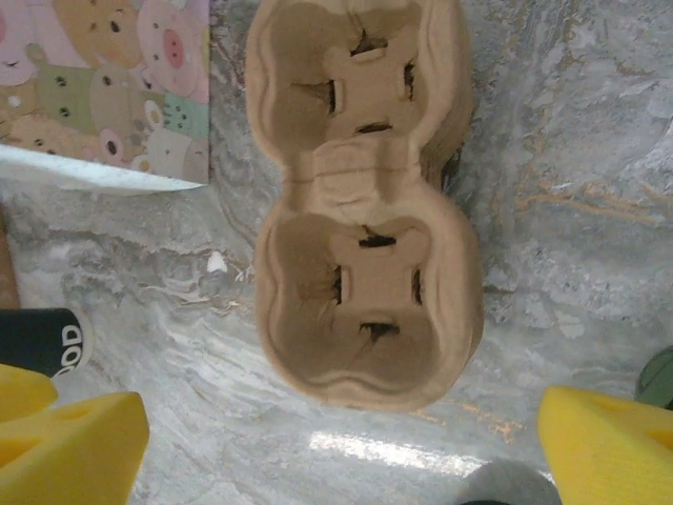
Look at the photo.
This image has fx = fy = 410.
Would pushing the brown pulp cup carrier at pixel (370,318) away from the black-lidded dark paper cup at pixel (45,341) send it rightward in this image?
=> yes
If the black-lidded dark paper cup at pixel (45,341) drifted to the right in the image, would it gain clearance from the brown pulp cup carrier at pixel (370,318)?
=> no
